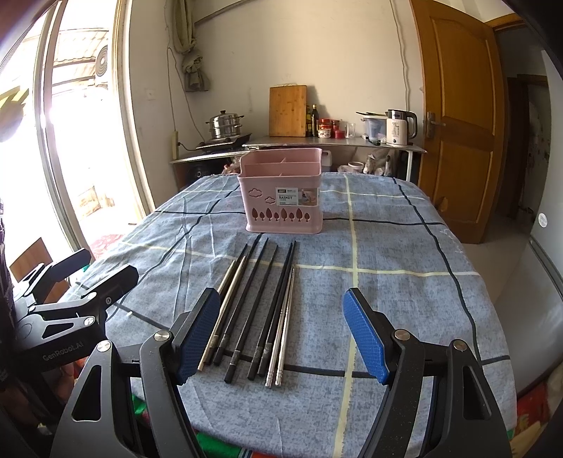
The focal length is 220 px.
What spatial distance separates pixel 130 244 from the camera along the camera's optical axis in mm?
417

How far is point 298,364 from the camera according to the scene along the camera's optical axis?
19.0 cm

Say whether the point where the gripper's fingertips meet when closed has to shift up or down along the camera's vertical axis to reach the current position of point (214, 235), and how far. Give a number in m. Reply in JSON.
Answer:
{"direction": "up", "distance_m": 0.039}

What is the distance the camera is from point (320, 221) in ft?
1.31

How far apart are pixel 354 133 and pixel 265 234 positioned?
4.612 ft

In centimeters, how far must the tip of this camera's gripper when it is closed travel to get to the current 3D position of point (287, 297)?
14.7

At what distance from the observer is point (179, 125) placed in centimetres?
149.4

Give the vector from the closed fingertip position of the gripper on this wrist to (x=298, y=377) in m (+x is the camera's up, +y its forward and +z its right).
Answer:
(-0.099, 0.049, 0.017)

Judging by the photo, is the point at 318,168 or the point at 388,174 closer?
the point at 318,168

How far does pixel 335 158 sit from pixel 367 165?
273 millimetres

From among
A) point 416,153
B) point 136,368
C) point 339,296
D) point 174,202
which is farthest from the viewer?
point 416,153

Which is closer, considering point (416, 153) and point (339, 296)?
point (339, 296)

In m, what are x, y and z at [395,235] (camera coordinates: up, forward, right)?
(0.002, 0.359, 0.212)

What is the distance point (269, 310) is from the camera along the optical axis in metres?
0.25

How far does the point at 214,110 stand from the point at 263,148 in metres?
0.81

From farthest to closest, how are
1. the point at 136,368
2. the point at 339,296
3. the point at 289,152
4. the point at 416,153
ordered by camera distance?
1. the point at 416,153
2. the point at 289,152
3. the point at 339,296
4. the point at 136,368

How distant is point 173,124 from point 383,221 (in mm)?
1717

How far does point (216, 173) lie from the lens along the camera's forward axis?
1626 mm

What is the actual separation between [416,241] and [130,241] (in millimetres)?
608

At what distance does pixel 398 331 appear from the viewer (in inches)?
2.89

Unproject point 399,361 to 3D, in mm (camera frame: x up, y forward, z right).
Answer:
(-44, 59, 43)

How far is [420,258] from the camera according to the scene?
0.975 ft

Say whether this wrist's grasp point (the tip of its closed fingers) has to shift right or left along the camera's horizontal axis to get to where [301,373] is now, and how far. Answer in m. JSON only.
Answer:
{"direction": "right", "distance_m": 0.020}

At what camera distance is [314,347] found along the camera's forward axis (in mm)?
205

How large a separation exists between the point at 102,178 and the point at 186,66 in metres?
2.58

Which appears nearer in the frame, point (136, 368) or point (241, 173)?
point (136, 368)

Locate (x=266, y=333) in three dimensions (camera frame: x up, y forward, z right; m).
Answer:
(-0.108, 0.226, -0.015)
